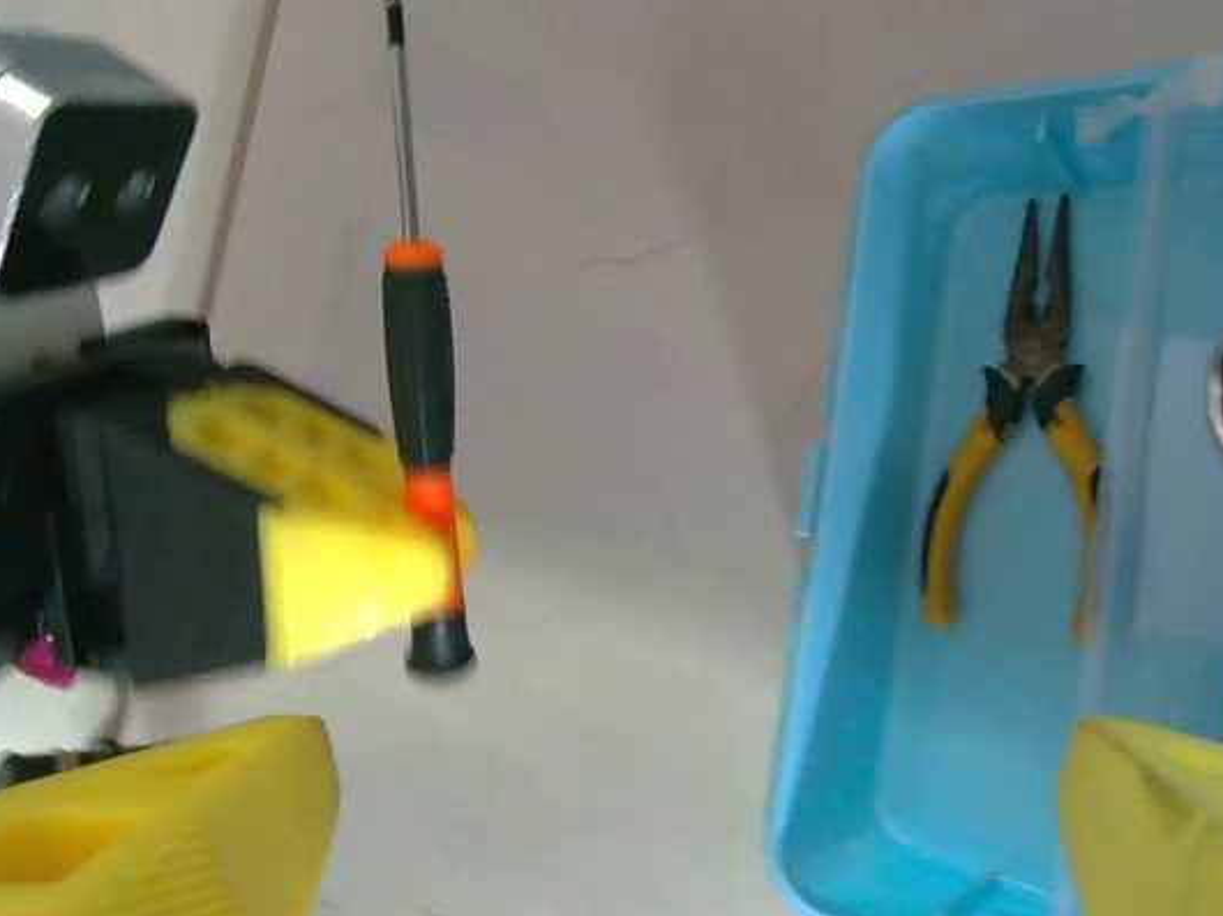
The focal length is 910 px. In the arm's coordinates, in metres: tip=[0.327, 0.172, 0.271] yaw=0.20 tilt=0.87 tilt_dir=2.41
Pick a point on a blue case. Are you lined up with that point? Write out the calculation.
Blue case: at (841, 464)
Going straight down, the gripper lands at: (1140, 668)
Gap right in the picture ~ -0.076 m
Gap up in the picture ~ 0.066 m
Picture right, in the arm's axes = (cos(yaw), sin(yaw)) = (cos(0.20), sin(0.20)) = (0.980, 0.199)
Picture up, in the arm's axes = (-sin(yaw), cos(yaw)) = (-0.199, 0.980)
Move = gap right * picture right + gap up * picture up = -0.076 * (0.980, 0.199) + 0.066 * (-0.199, 0.980) = (-0.088, 0.050) m
Target = tip + move = (0.327, 0.172) + (-0.088, 0.050) = (0.239, 0.222) m
Length of the move = sqrt((-0.088)**2 + 0.050**2) = 0.101 m
Lined up (within 0.02 m)? 0.101 >= 0.02, so no
